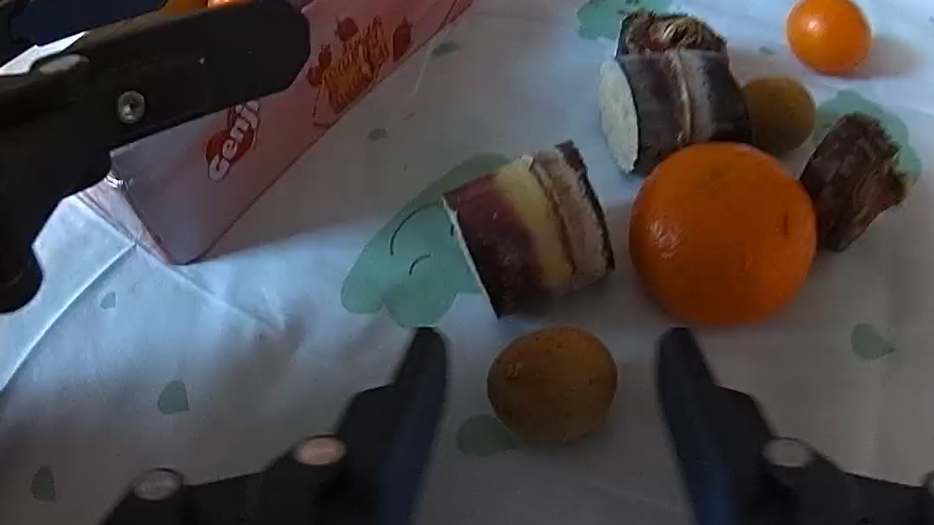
the greenish-brown round fruit located at (554, 378) how wide
Answer in centimeters. Leave out the unit. 2.7
Ranking the bright orange located at (827, 27) and the greenish-brown round fruit located at (554, 378) by distance from the camera, which comes out farther? bright orange
what depth is the larger orange located at (719, 224) at
Answer in centimeters. Leave out the unit. 12.4
